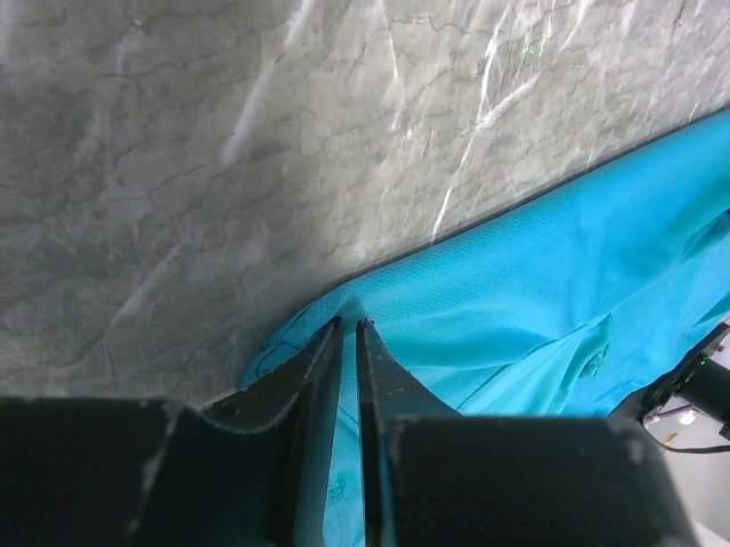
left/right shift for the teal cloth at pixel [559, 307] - Right 11 centimeters.
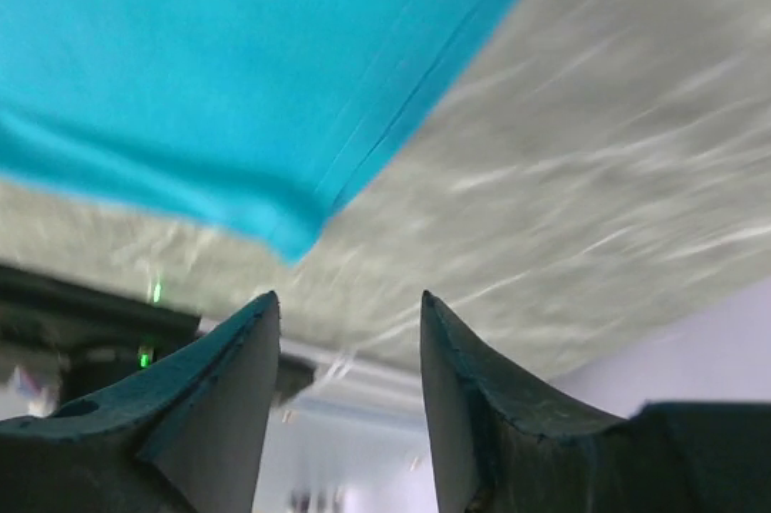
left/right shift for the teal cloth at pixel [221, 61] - Left 4 centimeters.
